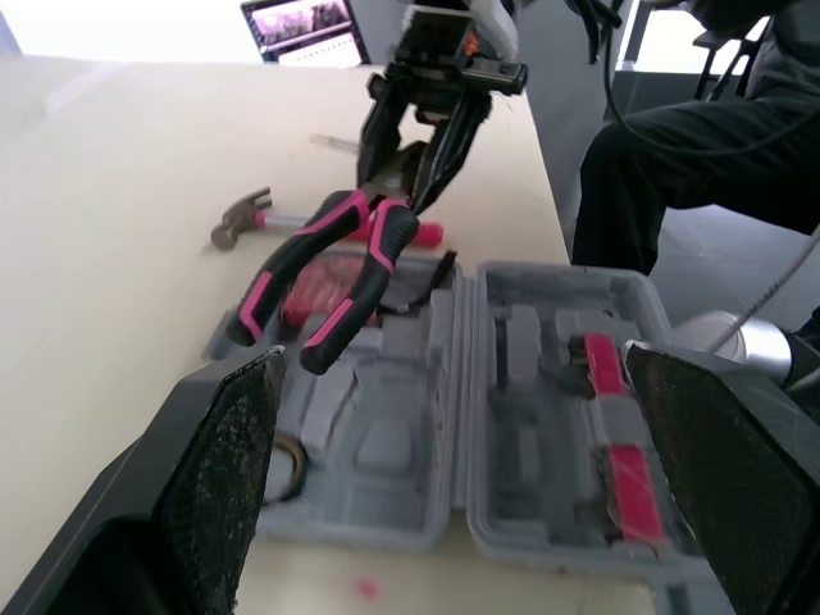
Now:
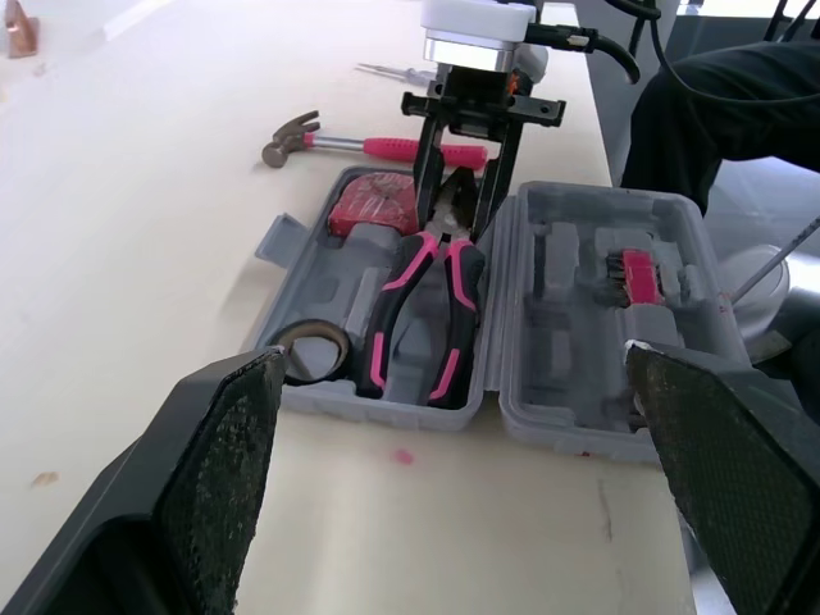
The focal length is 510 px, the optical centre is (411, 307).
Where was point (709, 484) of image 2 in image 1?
on the gripper
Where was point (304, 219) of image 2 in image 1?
hidden
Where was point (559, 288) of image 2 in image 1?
[523, 379]
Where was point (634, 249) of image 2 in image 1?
[596, 333]
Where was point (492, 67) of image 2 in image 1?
moved
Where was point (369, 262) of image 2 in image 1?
hidden
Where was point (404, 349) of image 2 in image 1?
[364, 457]
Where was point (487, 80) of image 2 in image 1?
moved
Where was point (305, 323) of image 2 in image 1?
hidden
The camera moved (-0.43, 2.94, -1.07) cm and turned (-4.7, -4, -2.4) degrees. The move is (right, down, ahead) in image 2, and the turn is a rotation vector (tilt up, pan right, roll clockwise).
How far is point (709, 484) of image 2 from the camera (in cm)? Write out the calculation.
Match in image 1: it moves with the camera, so can't triangulate
Estimated depth ≈ 7.6 cm
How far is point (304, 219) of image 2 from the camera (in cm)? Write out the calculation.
Match in image 1: hidden, so can't triangulate
Estimated depth ≈ 35.2 cm
